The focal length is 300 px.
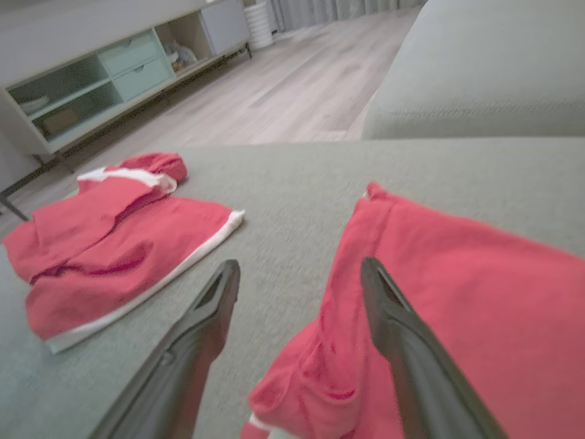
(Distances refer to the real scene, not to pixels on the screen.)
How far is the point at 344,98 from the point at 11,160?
1884 millimetres

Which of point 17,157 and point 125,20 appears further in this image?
point 125,20

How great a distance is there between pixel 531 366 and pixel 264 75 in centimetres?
238.0

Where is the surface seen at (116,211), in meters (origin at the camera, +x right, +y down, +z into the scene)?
(-0.154, -0.007, 0.263)

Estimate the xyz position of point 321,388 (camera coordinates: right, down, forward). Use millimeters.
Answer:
(10, 60, 101)

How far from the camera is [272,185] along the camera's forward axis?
0.974 feet

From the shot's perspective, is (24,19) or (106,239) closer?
(106,239)

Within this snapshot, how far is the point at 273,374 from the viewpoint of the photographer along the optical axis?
119 mm

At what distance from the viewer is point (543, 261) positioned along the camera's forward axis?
0.121 m

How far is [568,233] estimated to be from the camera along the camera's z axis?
16.7cm

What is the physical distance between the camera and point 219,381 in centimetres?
15.4

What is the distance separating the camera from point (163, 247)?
224 millimetres

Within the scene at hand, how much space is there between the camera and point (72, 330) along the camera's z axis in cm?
20.1

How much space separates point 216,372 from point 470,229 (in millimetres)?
147

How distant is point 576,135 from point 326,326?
46.8cm

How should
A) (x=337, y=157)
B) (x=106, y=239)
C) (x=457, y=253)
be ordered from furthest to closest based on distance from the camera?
(x=337, y=157), (x=106, y=239), (x=457, y=253)

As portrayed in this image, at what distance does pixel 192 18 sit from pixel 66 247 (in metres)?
2.579

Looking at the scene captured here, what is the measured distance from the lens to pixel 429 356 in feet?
0.212

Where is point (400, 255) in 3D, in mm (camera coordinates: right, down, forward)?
(48, 16, 132)

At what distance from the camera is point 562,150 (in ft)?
0.787

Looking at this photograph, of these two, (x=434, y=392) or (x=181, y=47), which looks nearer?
(x=434, y=392)

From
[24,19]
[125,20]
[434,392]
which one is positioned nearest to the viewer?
[434,392]

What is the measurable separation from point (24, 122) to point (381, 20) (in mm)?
2698
